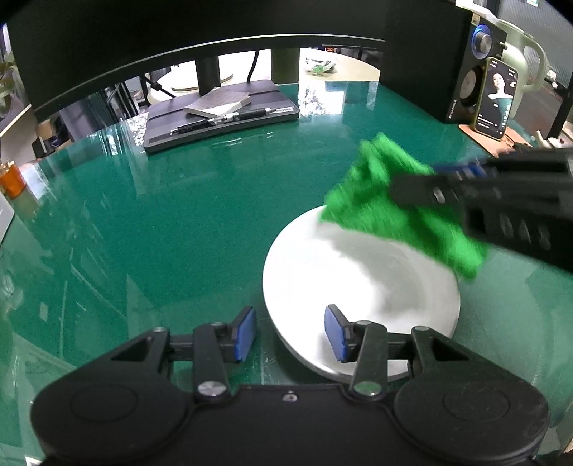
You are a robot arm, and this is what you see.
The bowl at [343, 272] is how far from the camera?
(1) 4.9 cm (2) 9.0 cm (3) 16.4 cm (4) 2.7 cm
3
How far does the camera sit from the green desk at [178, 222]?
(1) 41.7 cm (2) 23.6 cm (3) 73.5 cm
2
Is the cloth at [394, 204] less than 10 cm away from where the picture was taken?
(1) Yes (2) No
2
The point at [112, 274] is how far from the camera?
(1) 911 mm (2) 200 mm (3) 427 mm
2
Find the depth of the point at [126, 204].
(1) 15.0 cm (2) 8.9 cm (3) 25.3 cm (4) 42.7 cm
3
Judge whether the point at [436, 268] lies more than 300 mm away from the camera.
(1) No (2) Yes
1
